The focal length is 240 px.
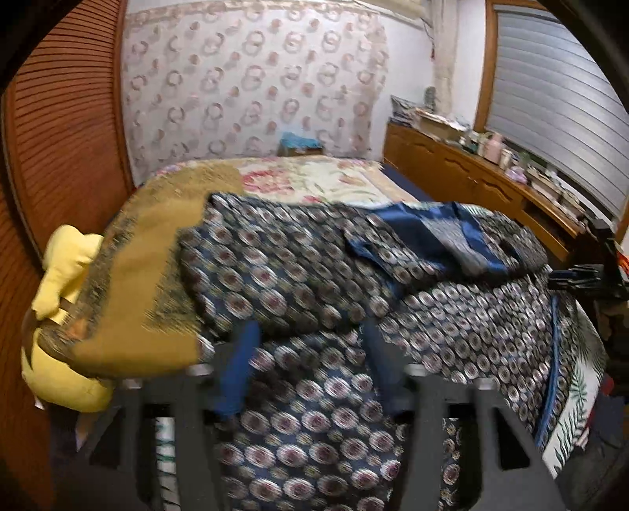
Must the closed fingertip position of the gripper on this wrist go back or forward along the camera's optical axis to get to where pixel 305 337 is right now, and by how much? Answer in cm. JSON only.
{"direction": "forward", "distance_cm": 3.7}

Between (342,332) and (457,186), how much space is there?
5.661ft

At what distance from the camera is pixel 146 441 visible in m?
0.04

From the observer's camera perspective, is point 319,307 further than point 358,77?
No

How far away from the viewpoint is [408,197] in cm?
111.1

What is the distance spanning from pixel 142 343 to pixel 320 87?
2.19 m

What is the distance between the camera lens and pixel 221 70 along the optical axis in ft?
4.41

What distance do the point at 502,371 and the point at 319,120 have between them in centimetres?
217.4

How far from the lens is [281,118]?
1766mm

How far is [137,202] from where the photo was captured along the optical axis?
0.793ft

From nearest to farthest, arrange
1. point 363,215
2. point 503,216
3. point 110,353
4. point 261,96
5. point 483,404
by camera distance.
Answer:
point 483,404 < point 110,353 < point 363,215 < point 503,216 < point 261,96

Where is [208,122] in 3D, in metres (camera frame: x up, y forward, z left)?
(1.144, 1.597, 0.809)

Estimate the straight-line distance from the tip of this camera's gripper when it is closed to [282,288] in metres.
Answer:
0.04

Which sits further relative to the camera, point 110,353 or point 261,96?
point 261,96

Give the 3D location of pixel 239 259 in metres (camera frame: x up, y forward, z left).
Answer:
(0.003, 0.164, 0.048)

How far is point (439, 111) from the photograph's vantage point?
1.67 metres

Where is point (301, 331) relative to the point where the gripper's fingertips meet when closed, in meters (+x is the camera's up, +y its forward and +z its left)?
(-0.011, 0.033, 0.005)

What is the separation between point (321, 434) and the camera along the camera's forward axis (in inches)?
5.01

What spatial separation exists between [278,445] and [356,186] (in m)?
1.16

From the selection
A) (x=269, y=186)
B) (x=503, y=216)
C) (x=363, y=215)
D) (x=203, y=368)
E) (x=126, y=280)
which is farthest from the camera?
(x=269, y=186)

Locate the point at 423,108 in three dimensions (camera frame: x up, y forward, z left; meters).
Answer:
(1.496, 1.782, -1.108)

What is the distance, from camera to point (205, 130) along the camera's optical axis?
1629 mm

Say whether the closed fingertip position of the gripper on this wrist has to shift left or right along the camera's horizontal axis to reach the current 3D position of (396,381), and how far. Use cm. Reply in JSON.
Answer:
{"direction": "right", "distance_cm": 3.0}

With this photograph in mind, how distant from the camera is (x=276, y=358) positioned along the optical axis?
0.485 ft

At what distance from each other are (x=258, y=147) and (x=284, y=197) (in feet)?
3.92

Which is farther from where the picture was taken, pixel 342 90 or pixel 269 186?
pixel 342 90

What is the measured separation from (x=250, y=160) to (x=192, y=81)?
99.2 centimetres
